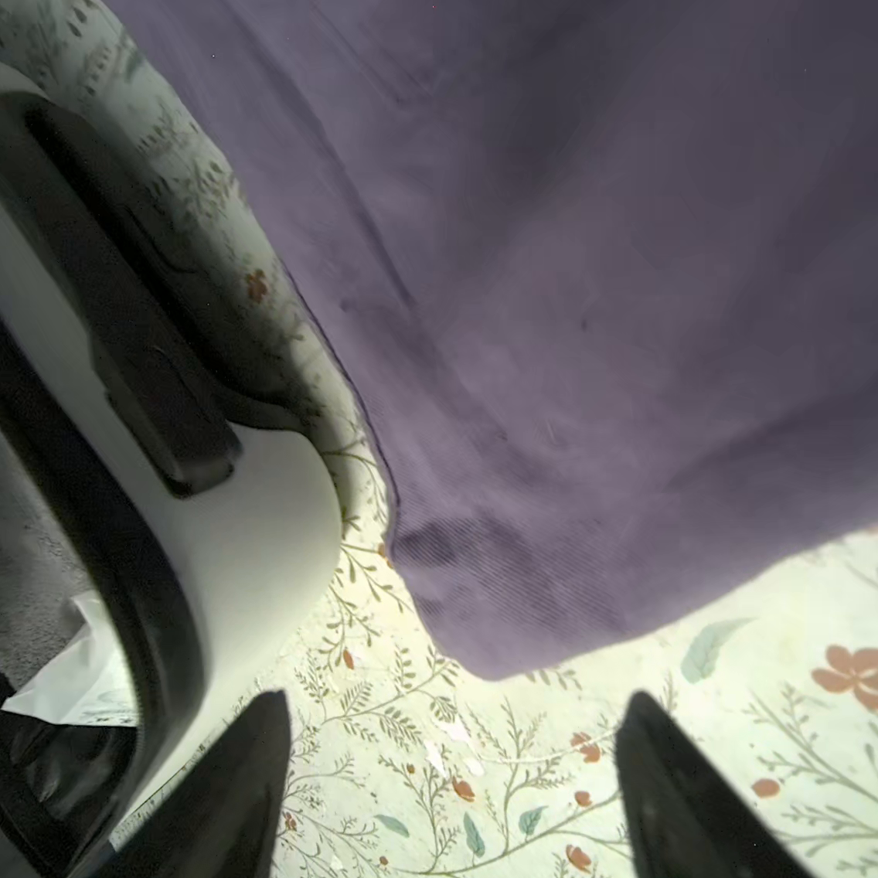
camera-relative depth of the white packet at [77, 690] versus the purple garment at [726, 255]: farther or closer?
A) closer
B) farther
B)
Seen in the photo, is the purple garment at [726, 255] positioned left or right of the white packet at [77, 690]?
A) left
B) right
B)
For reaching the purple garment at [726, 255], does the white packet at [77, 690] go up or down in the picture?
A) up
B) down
A)
